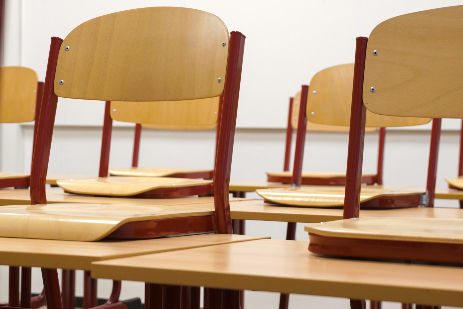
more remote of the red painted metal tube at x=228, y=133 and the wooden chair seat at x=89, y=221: red painted metal tube
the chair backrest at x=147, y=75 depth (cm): 193
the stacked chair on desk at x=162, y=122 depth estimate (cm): 327
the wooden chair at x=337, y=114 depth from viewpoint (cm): 281
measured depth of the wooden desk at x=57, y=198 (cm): 221
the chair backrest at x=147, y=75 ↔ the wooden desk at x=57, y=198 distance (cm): 47
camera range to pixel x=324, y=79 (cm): 280
